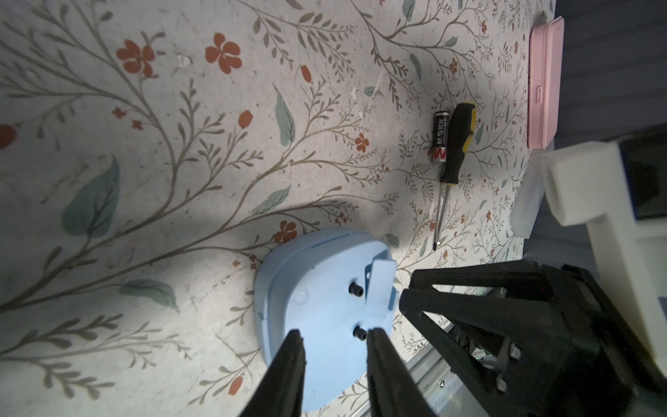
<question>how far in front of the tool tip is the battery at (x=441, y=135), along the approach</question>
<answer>17.6 cm</answer>
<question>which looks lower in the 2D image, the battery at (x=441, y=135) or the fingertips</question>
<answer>The fingertips</answer>
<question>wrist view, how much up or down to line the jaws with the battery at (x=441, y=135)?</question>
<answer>Up 4.4 cm</answer>
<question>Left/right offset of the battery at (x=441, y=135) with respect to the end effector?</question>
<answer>Right 10.8 cm</answer>
